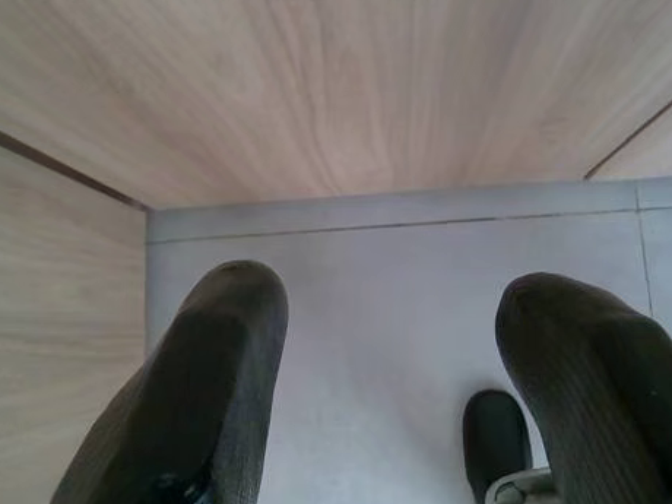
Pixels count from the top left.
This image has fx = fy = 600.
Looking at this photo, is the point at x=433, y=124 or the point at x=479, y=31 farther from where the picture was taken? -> Probably the point at x=433, y=124.
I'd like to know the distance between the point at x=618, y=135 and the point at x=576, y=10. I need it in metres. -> Just about 0.229 m.
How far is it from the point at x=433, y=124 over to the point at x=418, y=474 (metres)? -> They're about 0.405 m apart.
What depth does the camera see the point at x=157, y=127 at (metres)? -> Around 0.410 m.
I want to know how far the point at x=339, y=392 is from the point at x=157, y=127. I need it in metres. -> Estimated: 0.379 m.
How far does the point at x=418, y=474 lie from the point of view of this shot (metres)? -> About 0.647 m from the camera.
